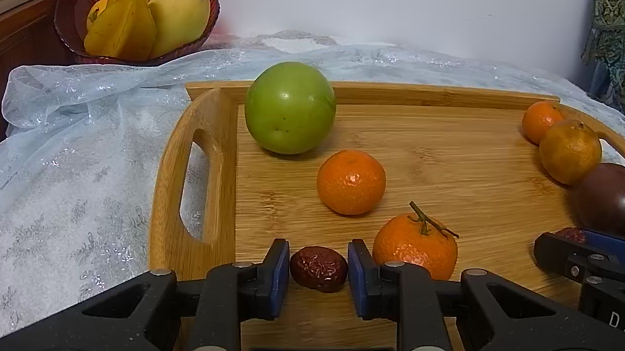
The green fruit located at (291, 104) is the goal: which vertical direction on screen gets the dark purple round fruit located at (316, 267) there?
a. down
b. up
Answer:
b
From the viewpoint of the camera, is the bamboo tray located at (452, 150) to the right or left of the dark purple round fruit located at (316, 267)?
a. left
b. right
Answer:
b
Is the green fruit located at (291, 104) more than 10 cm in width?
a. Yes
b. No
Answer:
b
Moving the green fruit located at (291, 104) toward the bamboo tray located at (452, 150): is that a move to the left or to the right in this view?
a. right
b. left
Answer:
a
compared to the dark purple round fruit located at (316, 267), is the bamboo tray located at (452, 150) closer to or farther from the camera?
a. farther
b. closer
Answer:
a
